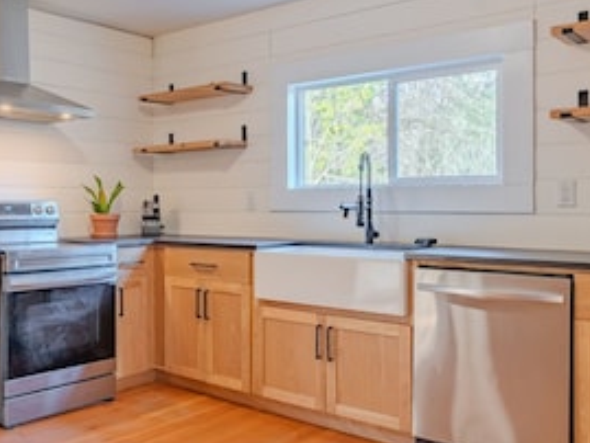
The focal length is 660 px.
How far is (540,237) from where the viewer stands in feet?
11.4

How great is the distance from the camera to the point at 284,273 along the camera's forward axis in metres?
3.50

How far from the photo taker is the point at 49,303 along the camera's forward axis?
3314 mm

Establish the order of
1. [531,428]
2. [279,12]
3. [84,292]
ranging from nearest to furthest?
[531,428]
[84,292]
[279,12]

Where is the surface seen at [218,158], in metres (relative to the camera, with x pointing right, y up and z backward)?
(-0.55, 0.43, -4.54)

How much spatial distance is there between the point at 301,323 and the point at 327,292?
24 cm

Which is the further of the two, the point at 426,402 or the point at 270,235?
the point at 270,235

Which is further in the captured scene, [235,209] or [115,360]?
[235,209]

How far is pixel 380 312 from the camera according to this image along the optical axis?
3216 millimetres

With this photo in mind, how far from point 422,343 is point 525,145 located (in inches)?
44.0

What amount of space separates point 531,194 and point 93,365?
2.41 m

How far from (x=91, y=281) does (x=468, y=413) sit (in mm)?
1970

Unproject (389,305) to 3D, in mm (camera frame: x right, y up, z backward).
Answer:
(404, -387, -3185)

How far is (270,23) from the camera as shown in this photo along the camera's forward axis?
4.29 m

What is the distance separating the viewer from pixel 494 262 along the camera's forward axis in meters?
2.91

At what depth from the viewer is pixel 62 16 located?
13.5 feet

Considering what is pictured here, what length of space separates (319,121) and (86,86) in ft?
5.19

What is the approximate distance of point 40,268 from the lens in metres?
3.24

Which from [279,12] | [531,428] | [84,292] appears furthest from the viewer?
[279,12]

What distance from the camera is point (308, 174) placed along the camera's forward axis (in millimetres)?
4263

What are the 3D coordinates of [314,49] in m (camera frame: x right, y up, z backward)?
(0.09, 1.05, -4.12)

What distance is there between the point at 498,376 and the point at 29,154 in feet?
9.49

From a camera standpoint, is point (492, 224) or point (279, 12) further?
point (279, 12)
